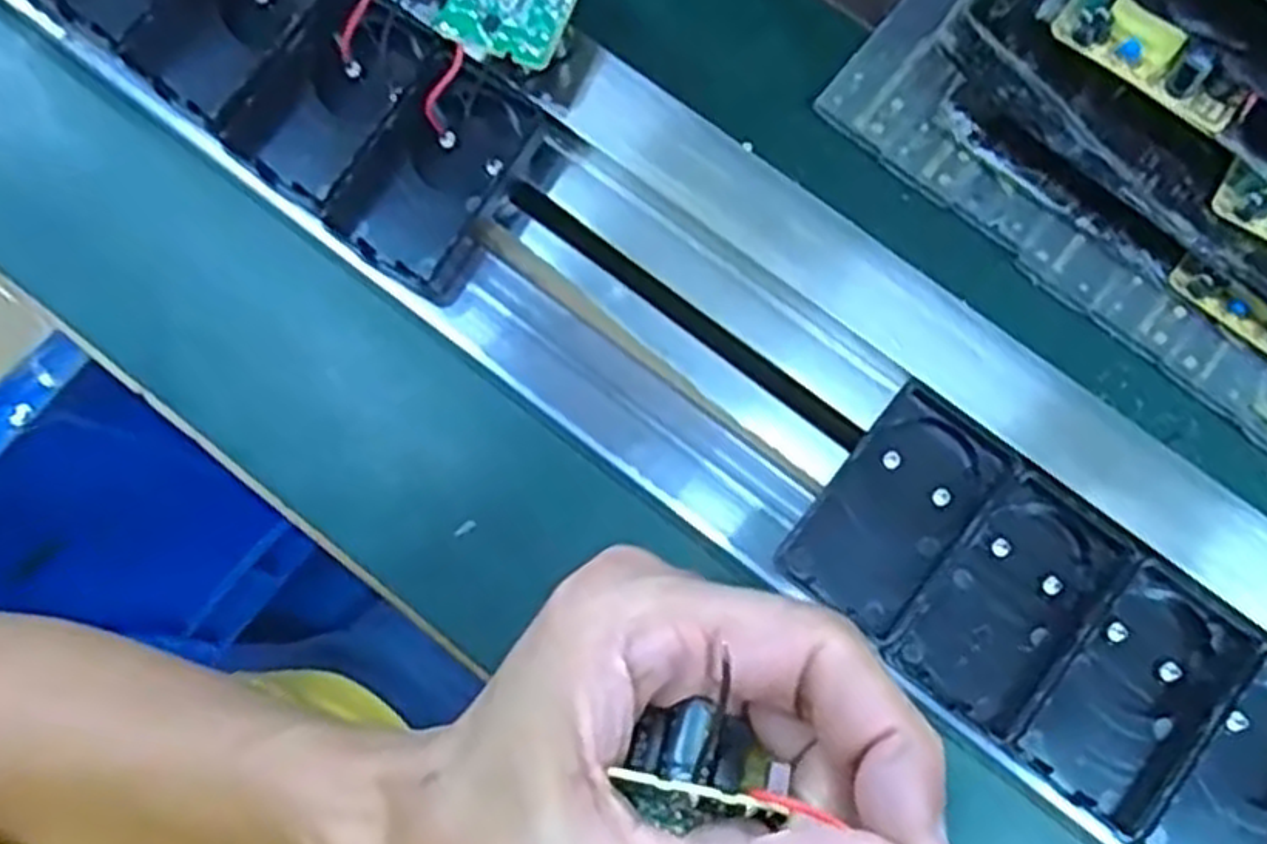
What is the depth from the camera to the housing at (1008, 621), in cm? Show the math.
Edges: (1075, 508), (937, 700)
Actual span parallel to the image plane ≈ 7.1 cm
Span in pixels = √((1075 − 937)² + (700 − 508)²) = 236 px
Focal length ≈ 1010 px
Depth = focal length × actual span / span in pixels = 1010 × 7.1 / 236 = 30.4 cm
